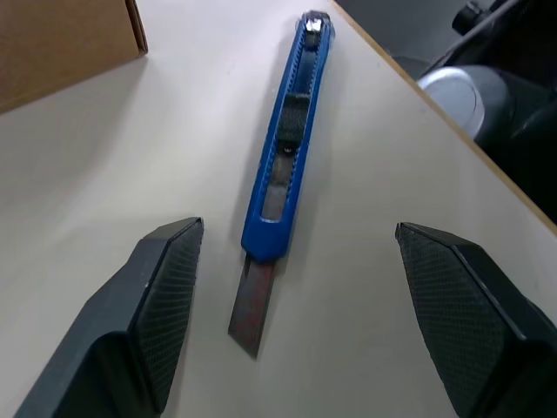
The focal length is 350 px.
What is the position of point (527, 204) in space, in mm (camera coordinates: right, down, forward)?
(91, -2, 123)

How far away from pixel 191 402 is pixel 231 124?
0.093 metres

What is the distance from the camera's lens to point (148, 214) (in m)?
0.108

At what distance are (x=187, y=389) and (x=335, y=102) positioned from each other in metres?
0.115

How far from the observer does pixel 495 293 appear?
2.51 inches

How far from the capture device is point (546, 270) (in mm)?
109

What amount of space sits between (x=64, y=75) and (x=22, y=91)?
1.6 cm

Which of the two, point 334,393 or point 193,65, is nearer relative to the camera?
point 334,393

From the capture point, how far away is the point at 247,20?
167 millimetres

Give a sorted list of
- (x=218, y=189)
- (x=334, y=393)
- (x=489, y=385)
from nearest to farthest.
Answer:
(x=489, y=385) → (x=334, y=393) → (x=218, y=189)

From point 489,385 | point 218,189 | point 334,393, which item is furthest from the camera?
point 218,189

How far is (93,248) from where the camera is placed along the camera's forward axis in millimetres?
101

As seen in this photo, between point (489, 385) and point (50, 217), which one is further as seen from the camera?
point (50, 217)

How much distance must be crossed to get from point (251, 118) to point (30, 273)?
88 millimetres

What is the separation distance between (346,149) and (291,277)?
55 mm

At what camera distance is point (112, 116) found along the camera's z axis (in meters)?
0.130

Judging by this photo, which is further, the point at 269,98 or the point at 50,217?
the point at 269,98

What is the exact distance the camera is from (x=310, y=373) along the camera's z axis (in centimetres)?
8.9

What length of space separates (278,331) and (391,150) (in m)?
0.080

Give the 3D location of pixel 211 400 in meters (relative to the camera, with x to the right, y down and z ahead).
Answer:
(-0.016, 0.046, 0.083)

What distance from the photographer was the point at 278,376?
88mm

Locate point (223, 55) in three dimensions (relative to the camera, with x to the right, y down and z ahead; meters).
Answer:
(-0.023, -0.069, 0.152)

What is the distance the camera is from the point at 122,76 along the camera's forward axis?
142mm
